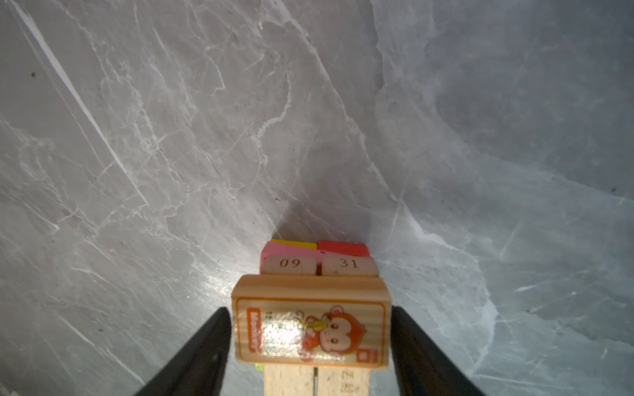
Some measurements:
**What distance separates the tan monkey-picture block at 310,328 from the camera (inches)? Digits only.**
3.3

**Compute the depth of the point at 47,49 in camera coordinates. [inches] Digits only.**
5.2

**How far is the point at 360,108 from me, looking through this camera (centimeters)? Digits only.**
12.6

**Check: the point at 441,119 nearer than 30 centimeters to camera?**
Yes

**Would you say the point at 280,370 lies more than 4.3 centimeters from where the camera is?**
Yes

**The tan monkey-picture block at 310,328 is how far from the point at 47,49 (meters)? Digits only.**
0.209

